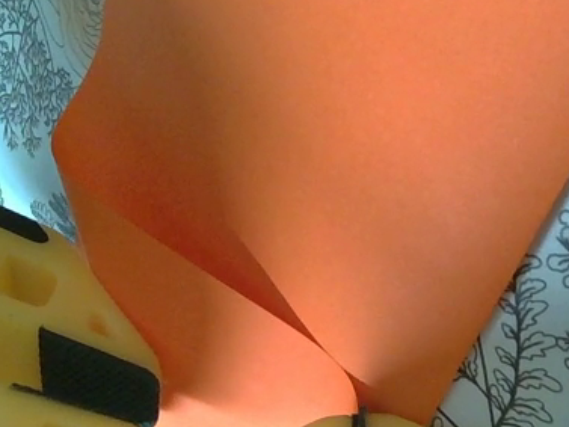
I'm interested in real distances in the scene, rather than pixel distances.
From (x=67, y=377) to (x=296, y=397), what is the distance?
3.9cm

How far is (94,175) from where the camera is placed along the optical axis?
0.457 feet

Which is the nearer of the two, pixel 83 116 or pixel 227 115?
pixel 227 115

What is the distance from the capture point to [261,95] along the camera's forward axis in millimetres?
96

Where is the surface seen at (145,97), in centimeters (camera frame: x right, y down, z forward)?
(-2.7, -2.3, 11.9)

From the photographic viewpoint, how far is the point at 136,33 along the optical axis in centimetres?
11.6

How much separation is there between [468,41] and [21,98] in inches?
5.03

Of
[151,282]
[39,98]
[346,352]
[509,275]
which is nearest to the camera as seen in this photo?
[509,275]

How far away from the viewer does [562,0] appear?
0.062 meters

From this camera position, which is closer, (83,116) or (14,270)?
(14,270)

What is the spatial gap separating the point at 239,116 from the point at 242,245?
2.3cm

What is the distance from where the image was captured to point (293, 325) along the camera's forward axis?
102mm

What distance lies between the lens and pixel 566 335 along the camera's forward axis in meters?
0.069

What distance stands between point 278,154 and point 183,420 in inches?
2.57

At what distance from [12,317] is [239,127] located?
4.8 cm

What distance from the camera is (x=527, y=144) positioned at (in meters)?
0.068

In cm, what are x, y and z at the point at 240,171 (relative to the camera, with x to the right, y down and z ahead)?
(-0.7, -0.7, 10.3)

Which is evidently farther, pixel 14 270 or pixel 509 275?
pixel 14 270

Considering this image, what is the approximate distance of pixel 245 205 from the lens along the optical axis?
10.5 cm

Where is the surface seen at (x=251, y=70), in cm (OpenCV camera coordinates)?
(-0.5, -2.3, 9.7)

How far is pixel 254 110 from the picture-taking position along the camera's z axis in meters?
0.098

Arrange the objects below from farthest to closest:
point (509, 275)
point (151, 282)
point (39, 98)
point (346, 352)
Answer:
point (39, 98), point (151, 282), point (346, 352), point (509, 275)

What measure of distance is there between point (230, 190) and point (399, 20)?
0.146ft
